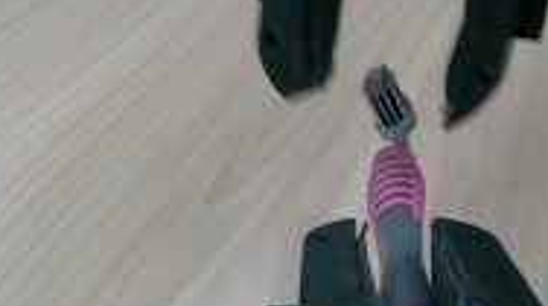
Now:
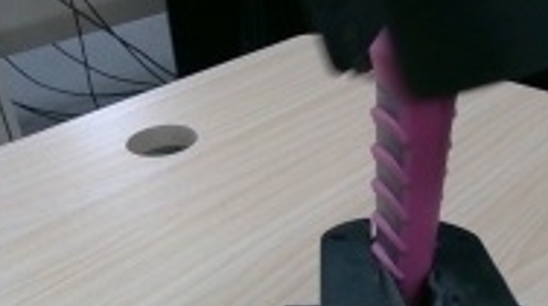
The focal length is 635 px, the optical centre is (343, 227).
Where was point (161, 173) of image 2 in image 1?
out of view
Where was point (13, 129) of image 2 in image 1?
out of view
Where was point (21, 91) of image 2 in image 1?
out of view
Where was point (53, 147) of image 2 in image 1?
out of view
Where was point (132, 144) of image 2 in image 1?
out of view
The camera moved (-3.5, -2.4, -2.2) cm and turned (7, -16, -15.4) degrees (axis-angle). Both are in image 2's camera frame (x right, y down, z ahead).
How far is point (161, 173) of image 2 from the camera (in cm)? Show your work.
Same point in image 1: out of view, so can't triangulate
Depth ≈ 40.9 cm
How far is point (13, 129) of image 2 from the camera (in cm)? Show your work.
Same point in image 1: out of view, so can't triangulate
Depth ≈ 157.2 cm
